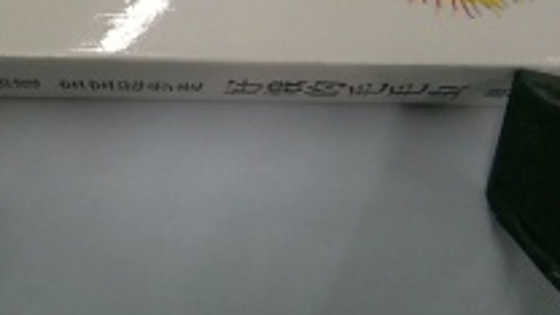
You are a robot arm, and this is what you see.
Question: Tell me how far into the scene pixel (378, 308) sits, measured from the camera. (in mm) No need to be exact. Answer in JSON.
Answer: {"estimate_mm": 97}

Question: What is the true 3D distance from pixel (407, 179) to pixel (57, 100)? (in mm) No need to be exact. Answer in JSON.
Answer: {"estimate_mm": 61}

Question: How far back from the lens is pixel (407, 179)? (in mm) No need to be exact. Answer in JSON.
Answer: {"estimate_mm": 105}

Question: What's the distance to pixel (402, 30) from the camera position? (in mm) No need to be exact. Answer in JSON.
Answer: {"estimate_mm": 95}

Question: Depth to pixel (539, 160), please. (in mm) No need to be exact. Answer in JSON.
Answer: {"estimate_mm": 85}

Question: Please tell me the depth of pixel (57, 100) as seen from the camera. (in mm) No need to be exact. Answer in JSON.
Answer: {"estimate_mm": 97}

